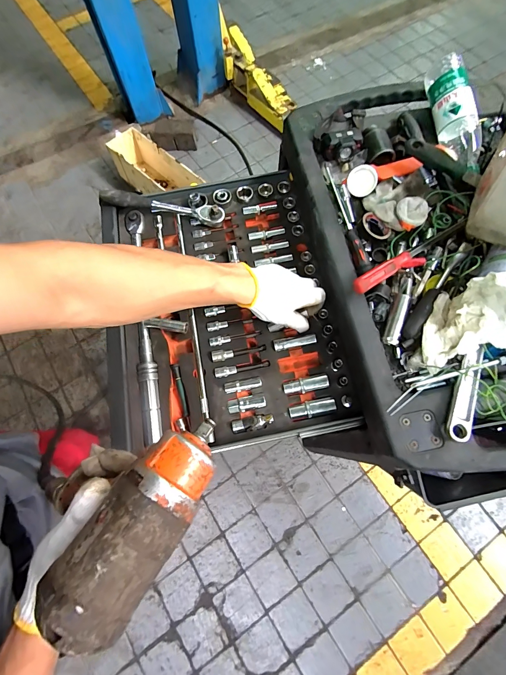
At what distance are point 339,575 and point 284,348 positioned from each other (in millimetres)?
1107

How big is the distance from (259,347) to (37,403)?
133.2cm

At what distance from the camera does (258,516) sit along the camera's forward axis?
1216mm

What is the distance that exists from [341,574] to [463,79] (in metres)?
1.49

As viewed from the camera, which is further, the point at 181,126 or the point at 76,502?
the point at 181,126

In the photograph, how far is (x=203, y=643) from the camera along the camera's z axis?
1.09 meters

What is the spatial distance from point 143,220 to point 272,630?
1422 millimetres

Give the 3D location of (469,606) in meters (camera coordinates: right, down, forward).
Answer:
(0.796, 0.985, 1.108)

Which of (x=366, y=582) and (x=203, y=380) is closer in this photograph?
(x=203, y=380)

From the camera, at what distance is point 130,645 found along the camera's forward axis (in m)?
1.09

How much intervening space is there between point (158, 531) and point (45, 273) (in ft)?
0.77

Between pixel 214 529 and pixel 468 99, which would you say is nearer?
pixel 468 99

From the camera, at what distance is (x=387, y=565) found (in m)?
1.16

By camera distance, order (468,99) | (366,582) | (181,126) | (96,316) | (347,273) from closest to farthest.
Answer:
1. (96,316)
2. (347,273)
3. (468,99)
4. (366,582)
5. (181,126)

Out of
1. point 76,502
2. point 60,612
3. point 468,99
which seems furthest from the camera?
point 468,99

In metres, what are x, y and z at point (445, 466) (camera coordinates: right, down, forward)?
(0.250, 0.166, 0.391)

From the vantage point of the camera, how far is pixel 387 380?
434 millimetres

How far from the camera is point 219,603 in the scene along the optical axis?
1119 mm

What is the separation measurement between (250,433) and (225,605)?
1.04m

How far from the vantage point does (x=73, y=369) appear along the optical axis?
56.33 inches

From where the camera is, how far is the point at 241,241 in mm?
627

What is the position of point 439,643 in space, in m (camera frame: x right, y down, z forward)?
(0.657, 1.076, 1.063)

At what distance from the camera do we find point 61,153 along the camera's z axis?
1.88m
